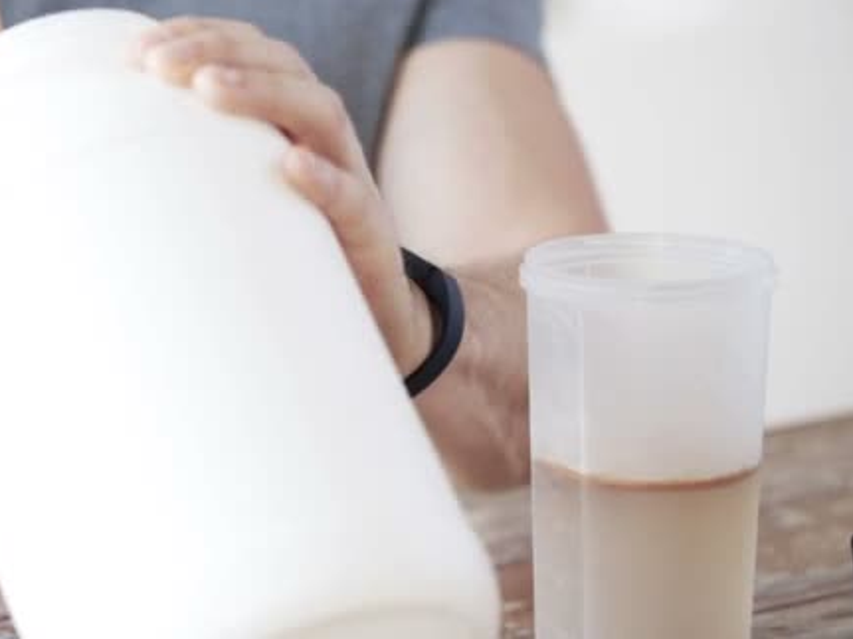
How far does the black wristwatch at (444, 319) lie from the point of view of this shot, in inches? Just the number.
38.9
